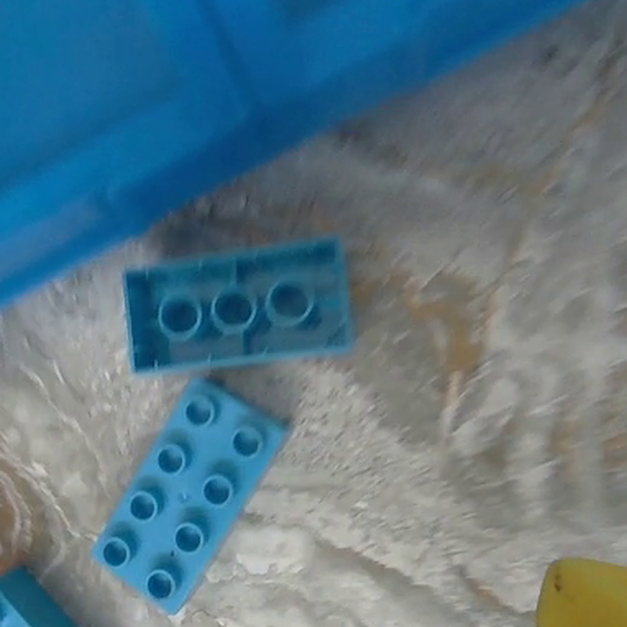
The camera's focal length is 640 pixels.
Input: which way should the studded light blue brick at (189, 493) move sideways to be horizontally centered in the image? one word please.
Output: right
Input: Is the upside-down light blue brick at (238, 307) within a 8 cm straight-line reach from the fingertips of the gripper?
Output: no
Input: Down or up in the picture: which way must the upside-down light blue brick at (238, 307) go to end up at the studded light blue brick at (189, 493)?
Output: down
